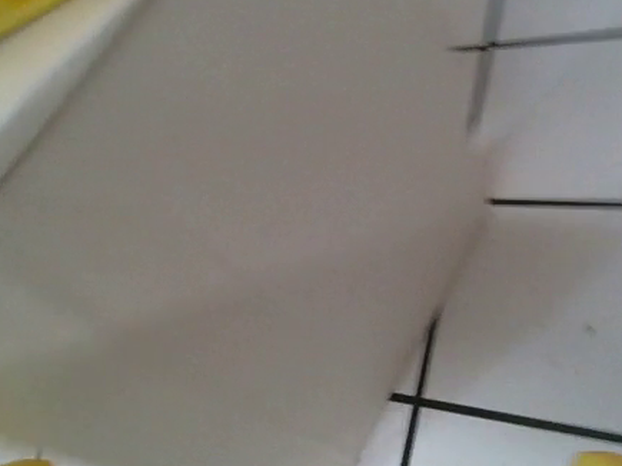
Comparing the surface at column 432, row 299 and the box at column 213, row 217, the more distant object is the surface at column 432, row 299.
The distance between the lens and the surface at column 481, row 87 is 0.31 metres.
Between the surface at column 606, row 339 and the surface at column 10, row 92, the more distant from the lens is the surface at column 606, row 339.
